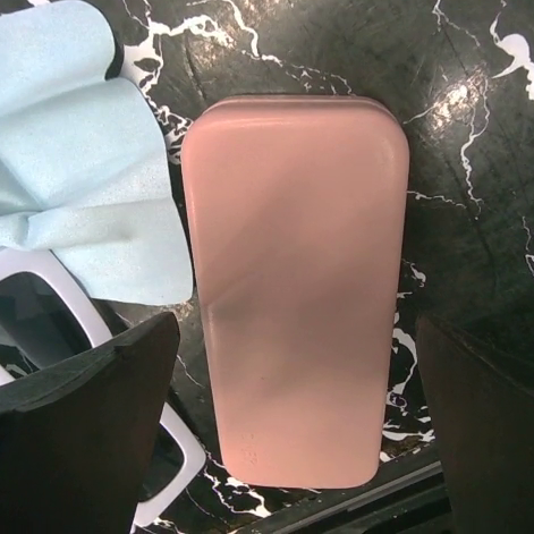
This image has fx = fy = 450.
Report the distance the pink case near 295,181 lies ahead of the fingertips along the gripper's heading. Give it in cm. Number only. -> 2.4
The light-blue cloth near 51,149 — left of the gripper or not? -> Yes.
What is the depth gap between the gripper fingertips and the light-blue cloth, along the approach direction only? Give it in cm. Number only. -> 5.4
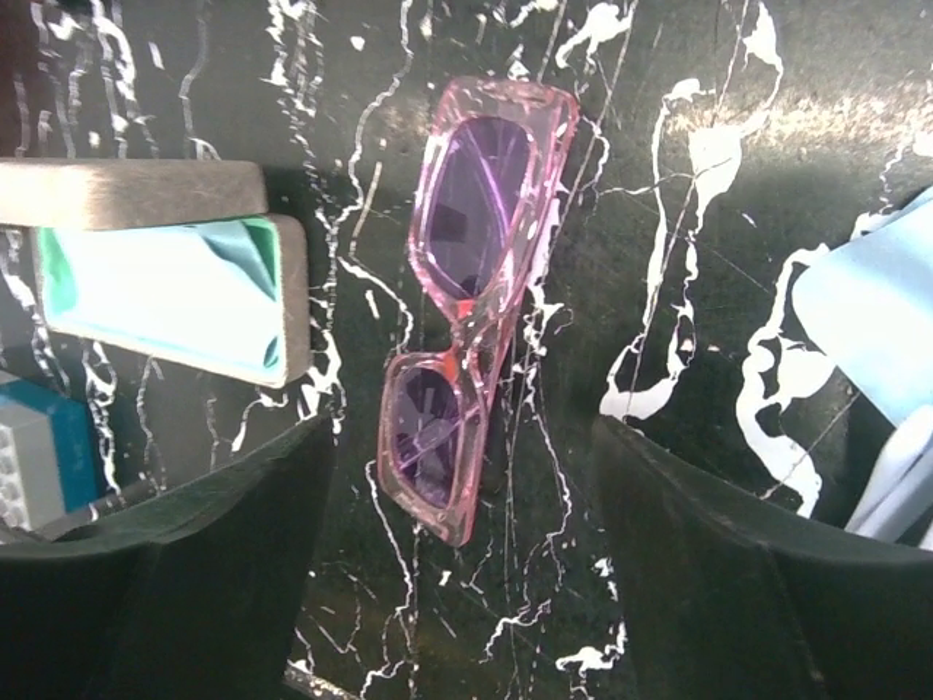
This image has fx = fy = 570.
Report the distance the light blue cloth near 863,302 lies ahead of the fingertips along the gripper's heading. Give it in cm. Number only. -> 2.1
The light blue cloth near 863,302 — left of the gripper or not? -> No.
